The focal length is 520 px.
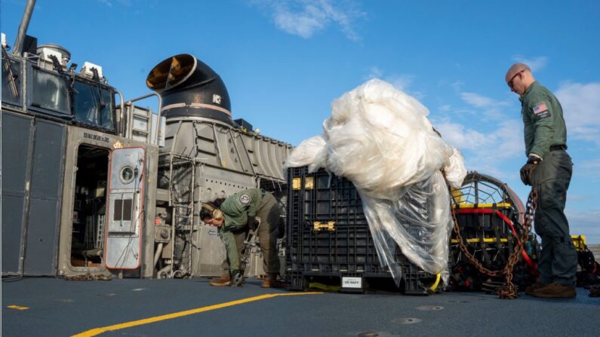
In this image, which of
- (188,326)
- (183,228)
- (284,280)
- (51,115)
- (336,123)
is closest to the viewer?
(188,326)

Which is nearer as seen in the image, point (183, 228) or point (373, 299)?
point (373, 299)

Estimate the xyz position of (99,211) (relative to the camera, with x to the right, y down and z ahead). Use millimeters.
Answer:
(-4215, 903, 10961)

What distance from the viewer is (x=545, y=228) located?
531cm

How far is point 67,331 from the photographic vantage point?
11.8 ft

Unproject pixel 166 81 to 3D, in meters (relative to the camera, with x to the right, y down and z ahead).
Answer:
(-3.24, -2.10, 12.66)

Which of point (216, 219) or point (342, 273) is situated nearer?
point (342, 273)

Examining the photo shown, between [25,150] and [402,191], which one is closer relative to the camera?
[402,191]

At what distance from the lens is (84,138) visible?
29.2 feet

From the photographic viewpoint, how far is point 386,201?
5566 millimetres

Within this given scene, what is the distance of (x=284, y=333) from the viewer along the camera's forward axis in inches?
134

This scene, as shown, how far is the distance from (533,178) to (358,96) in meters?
2.04

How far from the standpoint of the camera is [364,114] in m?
5.62

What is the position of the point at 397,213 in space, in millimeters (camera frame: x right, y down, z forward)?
(1037, 482, 5559)

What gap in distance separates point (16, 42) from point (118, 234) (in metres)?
3.64

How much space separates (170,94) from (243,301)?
8.72 meters

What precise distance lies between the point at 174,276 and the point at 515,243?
21.0 feet

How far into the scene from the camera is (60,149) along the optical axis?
855 centimetres

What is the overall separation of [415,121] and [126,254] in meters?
5.72

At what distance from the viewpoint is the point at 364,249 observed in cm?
575

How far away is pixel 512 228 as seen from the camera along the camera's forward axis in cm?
643

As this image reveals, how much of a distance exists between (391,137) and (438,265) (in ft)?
4.70

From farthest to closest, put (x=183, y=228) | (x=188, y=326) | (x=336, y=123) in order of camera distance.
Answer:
(x=183, y=228) → (x=336, y=123) → (x=188, y=326)
